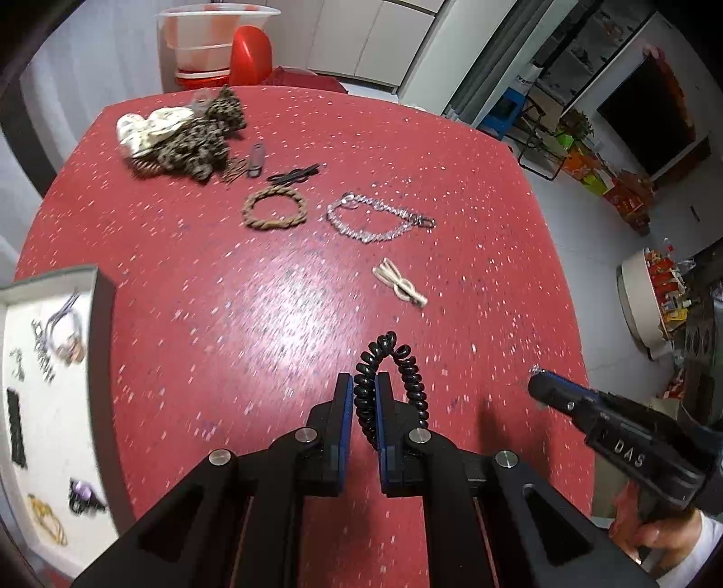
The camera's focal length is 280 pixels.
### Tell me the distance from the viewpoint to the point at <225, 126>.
It's roughly 21.5 centimeters from the lens.

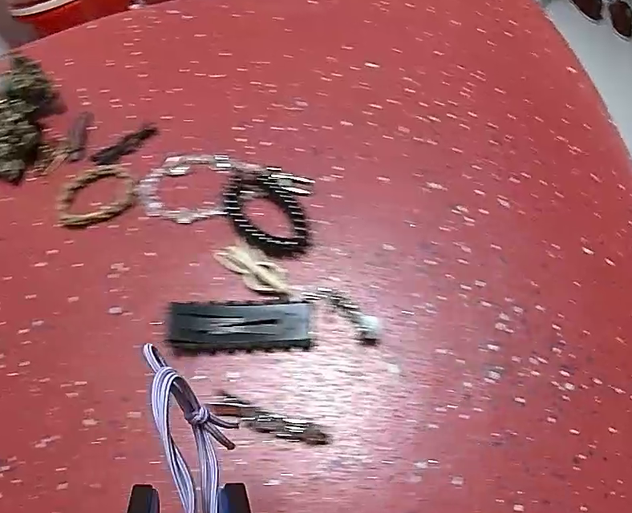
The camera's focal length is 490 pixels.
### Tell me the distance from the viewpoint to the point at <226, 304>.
It's roughly 26.6 centimeters from the lens.

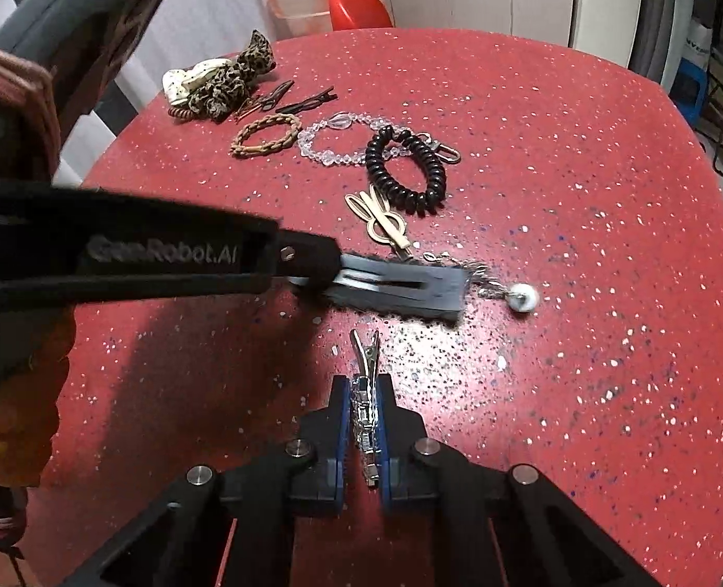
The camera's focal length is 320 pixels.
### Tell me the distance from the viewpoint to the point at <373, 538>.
It's roughly 10.2 centimeters from the lens.

